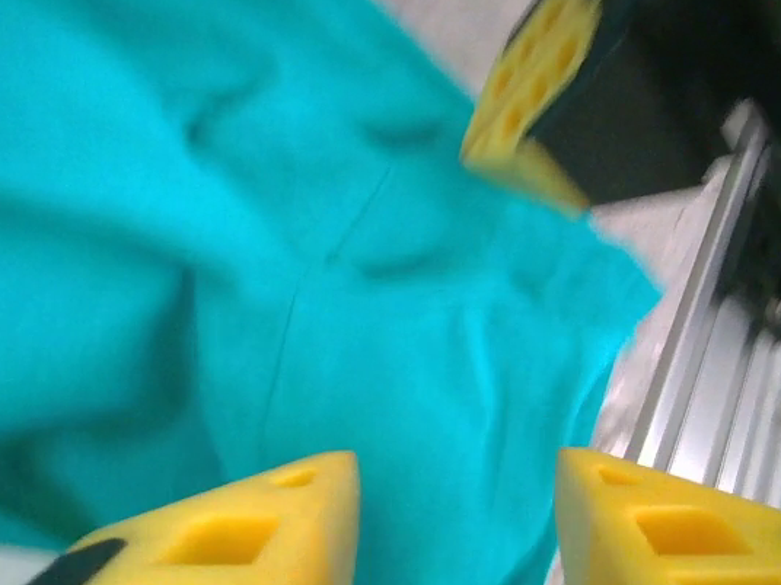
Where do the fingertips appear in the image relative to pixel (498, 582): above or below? above
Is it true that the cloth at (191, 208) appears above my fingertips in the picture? yes
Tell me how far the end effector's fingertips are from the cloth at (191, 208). 135 mm
